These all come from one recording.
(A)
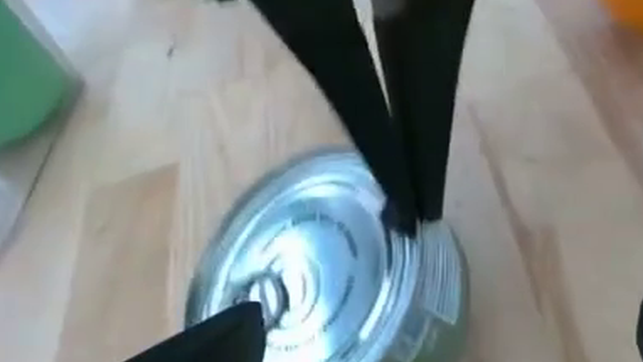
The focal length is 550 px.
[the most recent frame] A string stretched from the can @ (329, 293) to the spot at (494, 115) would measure 12 centimetres.
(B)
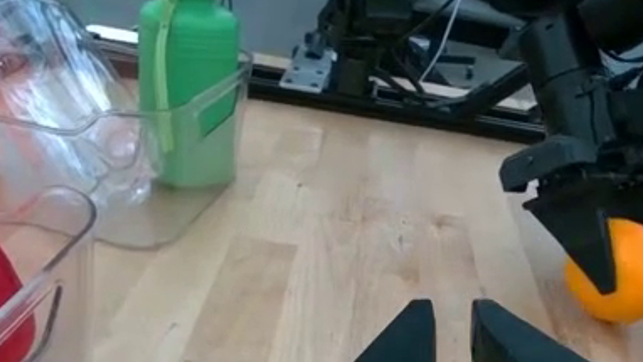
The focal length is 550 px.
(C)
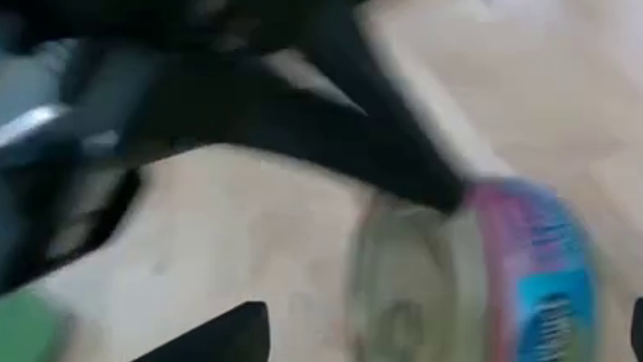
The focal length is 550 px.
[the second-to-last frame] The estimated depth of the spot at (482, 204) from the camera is 51 centimetres.
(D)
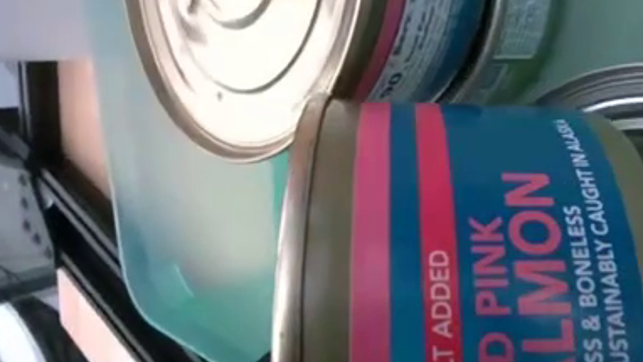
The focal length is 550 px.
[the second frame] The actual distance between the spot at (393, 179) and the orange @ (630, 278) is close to 25 centimetres.
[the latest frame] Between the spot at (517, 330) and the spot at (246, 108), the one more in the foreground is the spot at (517, 330).
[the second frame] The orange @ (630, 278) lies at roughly 34 centimetres from the camera.
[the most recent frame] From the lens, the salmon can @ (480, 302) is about 6 centimetres away.
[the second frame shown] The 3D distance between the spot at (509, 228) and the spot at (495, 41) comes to 63 centimetres.
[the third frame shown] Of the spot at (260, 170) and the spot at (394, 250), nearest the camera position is the spot at (394, 250).
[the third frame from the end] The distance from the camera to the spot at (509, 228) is 48 centimetres.
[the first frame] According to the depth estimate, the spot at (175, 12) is 37 centimetres from the camera.
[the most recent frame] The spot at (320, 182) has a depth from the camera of 7 centimetres.
